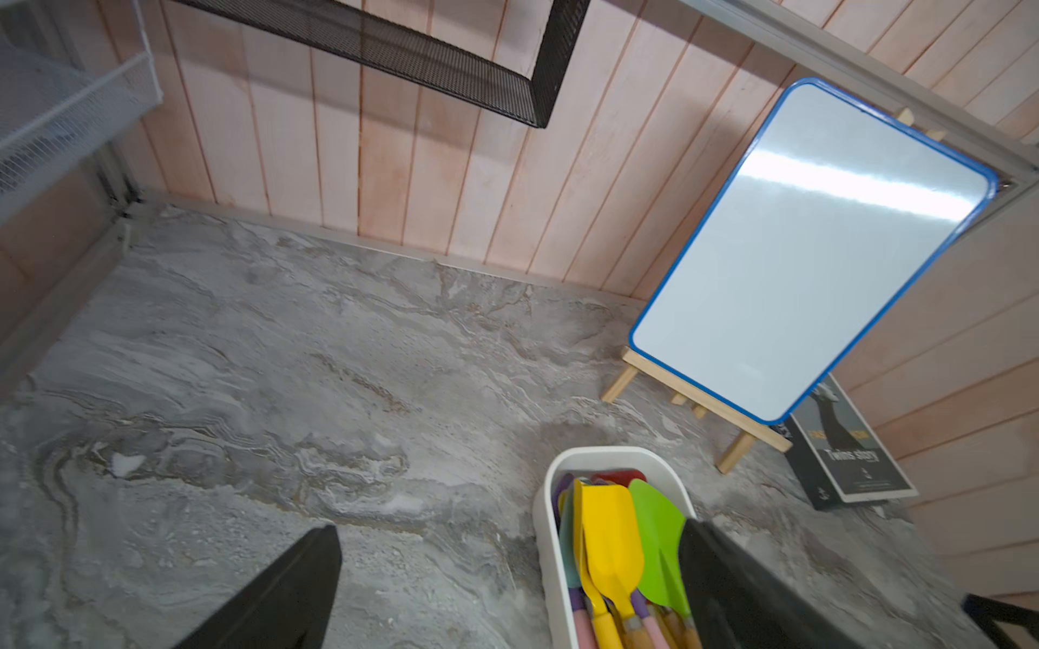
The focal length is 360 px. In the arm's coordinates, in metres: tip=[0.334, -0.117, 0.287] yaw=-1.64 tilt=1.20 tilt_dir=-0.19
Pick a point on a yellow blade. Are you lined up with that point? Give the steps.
Yellow blade: pixel (615, 557)
Spot straight below the gripper: (408, 627)
Offset right in the picture ~ 0.176 m
Offset up in the picture ~ 0.048 m
Picture right, in the arm's axes = (cos(yaw), sin(yaw)) = (cos(-1.64), sin(-1.64)) = (-0.069, -0.998)
Picture up, in the arm's axes = (-sin(yaw), cos(yaw)) = (0.998, -0.069)
Move = offset right * picture right + offset up * picture up = 0.176 * (-0.069, -0.998) + 0.048 * (0.998, -0.069) = (0.036, -0.179) m
Goal = tip + move = (0.334, -0.117) + (0.036, -0.179) = (0.370, -0.296) m
Distance to move = sqrt(0.036**2 + (-0.179)**2) = 0.183 m
Lined up (within 0.02 m)? 0.183 >= 0.02, so no
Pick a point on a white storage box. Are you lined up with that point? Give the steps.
White storage box: pixel (582, 461)
Spot straight below the gripper: (408, 627)
Offset right in the picture ~ 0.144 m
Offset up in the picture ~ 0.123 m
Picture right, in the arm's axes = (cos(yaw), sin(yaw)) = (cos(-1.64), sin(-1.64)) = (-0.069, -0.998)
Picture up, in the arm's axes = (-sin(yaw), cos(yaw)) = (0.998, -0.069)
Move = offset right * picture right + offset up * picture up = 0.144 * (-0.069, -0.998) + 0.123 * (0.998, -0.069) = (0.113, -0.152) m
Goal = tip + move = (0.334, -0.117) + (0.113, -0.152) = (0.447, -0.269) m
Distance to move = sqrt(0.113**2 + (-0.152)**2) = 0.189 m
Lined up (within 0.02 m)? 0.189 >= 0.02, so no
